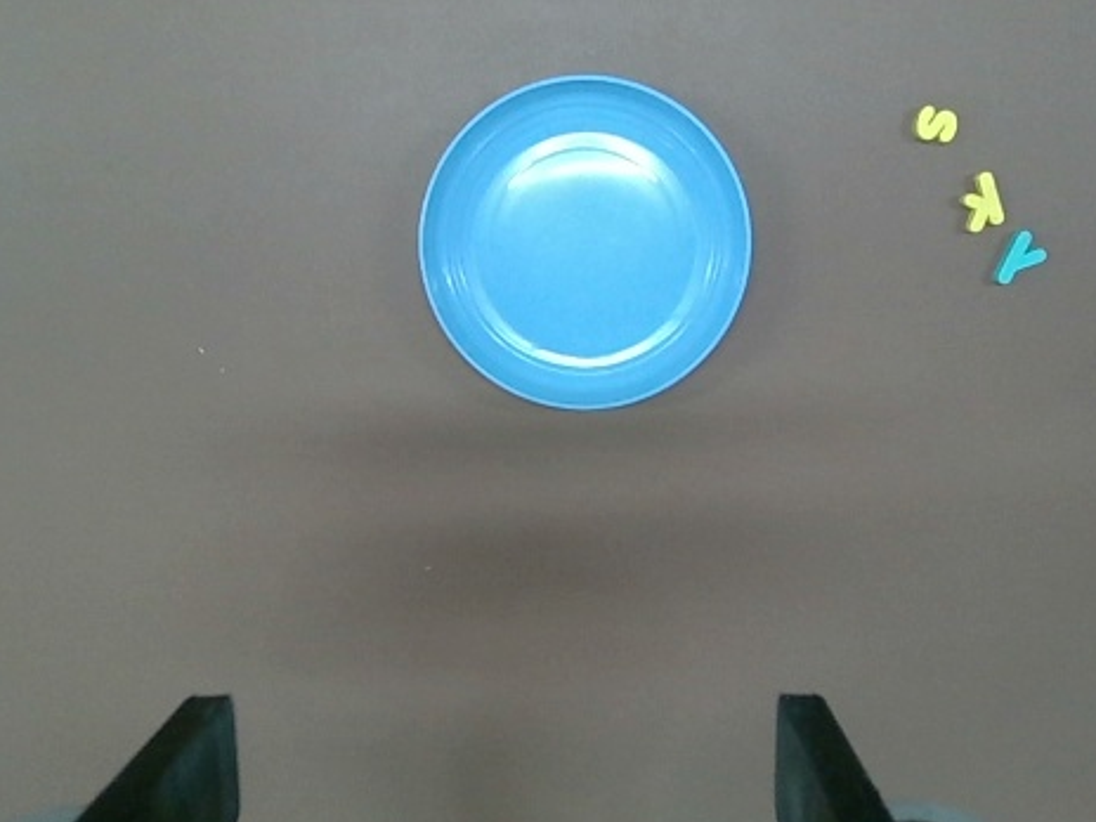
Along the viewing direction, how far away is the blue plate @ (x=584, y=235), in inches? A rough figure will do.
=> approx. 22 in
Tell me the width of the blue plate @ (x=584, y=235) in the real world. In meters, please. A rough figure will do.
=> approx. 0.20 m
